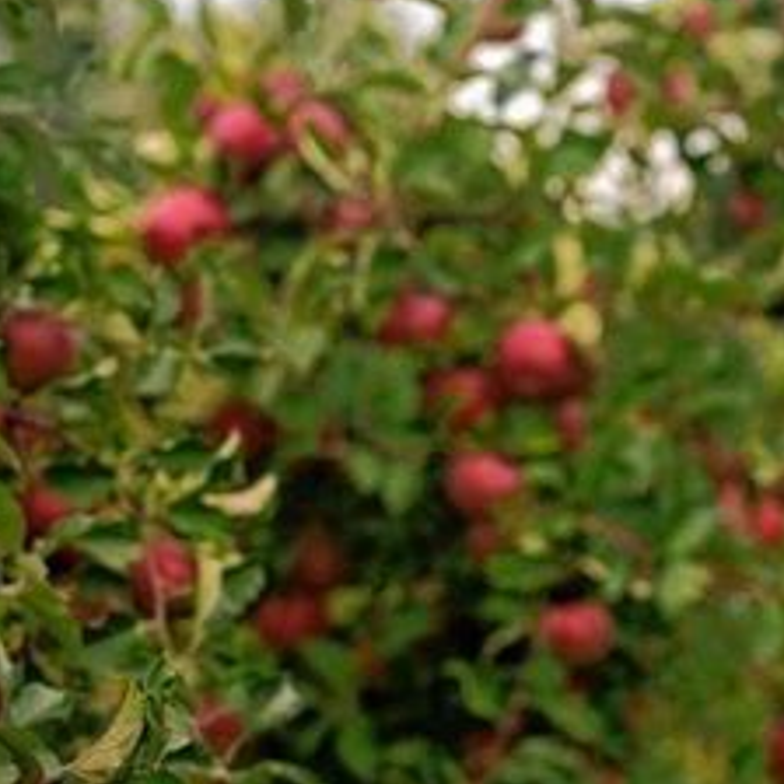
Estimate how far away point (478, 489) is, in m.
5.747
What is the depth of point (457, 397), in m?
5.847
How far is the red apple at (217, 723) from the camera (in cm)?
528.2
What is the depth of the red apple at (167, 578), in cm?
495.9
